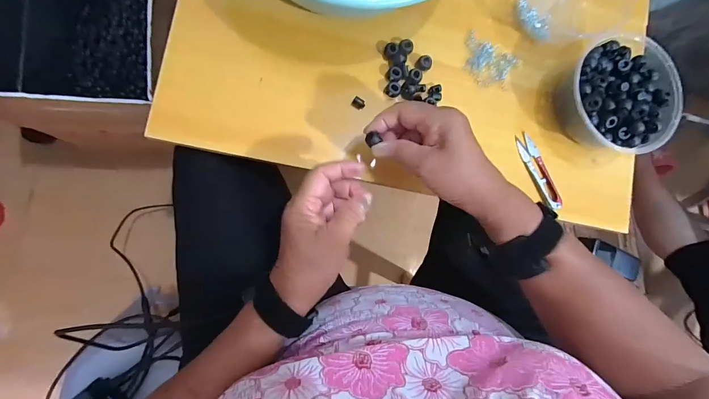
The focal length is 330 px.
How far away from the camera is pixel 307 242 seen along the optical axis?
281 mm

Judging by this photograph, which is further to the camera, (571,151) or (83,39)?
(83,39)

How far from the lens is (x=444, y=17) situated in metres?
0.413

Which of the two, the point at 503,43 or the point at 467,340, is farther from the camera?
the point at 503,43

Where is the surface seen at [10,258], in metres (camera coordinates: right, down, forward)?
(-0.793, 0.137, 0.757)

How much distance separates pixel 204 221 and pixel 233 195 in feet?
0.154

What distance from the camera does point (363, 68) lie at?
1.286 feet

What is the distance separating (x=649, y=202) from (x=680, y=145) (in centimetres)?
29.3

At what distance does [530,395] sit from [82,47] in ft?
3.013

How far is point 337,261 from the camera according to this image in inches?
11.30

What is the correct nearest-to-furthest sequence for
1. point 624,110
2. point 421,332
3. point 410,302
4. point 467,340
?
point 467,340, point 421,332, point 410,302, point 624,110

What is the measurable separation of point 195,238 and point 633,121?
0.527m

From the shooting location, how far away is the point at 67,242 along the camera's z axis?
2.582 feet

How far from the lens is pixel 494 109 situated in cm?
41.6

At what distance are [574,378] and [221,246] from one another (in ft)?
1.194

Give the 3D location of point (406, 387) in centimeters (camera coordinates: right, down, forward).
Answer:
(3.5, 12.7, 22.0)

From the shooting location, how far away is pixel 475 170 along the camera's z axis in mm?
285

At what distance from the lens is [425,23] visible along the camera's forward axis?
41.0 cm

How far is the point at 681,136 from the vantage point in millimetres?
983

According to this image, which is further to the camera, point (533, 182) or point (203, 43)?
point (533, 182)

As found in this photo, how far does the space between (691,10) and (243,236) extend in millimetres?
1065

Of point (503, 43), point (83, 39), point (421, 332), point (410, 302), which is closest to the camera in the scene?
point (421, 332)

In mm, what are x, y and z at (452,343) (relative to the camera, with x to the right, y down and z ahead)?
(74, 107, 245)
